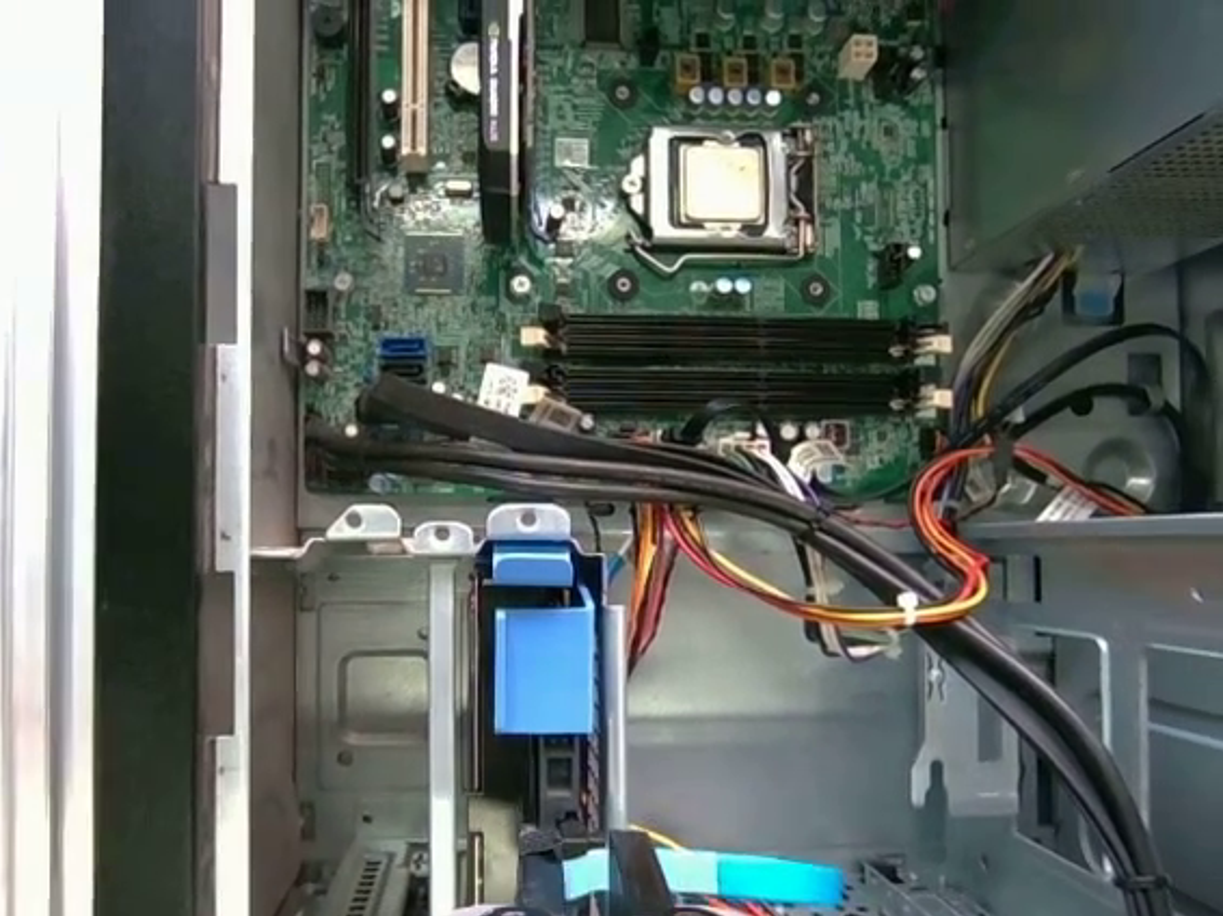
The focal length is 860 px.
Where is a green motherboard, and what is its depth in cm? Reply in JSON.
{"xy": [398, 258], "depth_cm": 31.9}
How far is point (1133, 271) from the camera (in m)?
0.343
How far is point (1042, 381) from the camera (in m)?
0.315
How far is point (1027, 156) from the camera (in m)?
0.292
